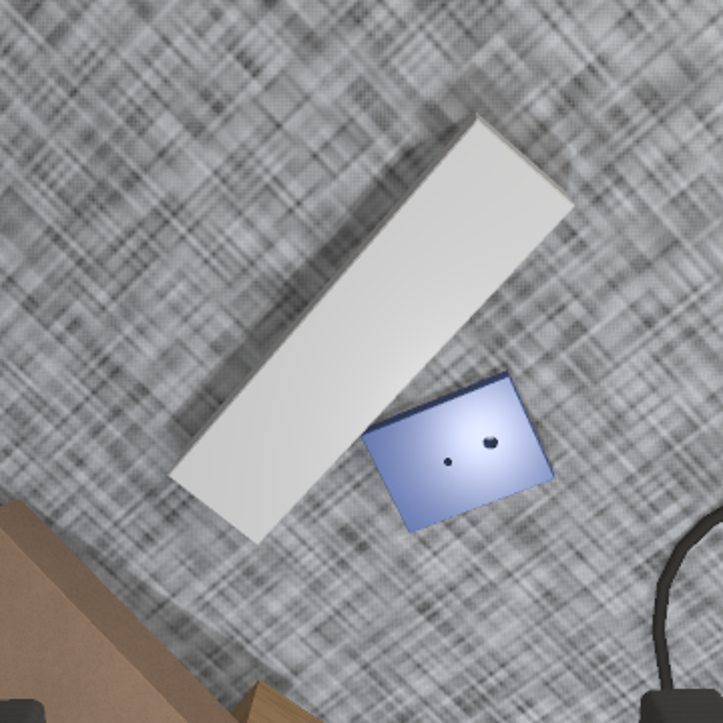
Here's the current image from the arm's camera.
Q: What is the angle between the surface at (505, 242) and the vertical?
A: 90°.
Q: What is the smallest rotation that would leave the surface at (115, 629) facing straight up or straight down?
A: 89°.
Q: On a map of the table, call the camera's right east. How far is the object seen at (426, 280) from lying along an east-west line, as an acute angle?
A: 50°.
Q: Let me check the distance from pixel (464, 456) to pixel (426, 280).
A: 10 cm.
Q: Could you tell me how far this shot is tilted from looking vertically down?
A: 19°.
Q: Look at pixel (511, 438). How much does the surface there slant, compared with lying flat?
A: 0°.
